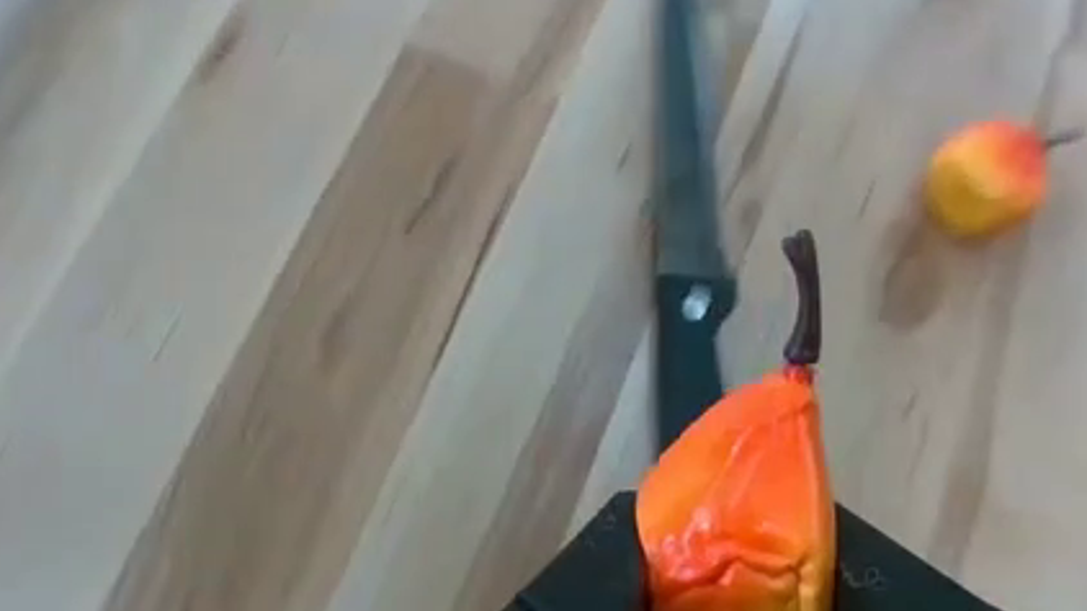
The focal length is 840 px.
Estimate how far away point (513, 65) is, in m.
0.228
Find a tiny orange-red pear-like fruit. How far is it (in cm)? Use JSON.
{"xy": [732, 493], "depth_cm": 8.8}
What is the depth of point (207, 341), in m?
0.195
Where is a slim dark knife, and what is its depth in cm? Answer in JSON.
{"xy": [694, 269], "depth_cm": 21.5}
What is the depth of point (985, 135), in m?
0.223
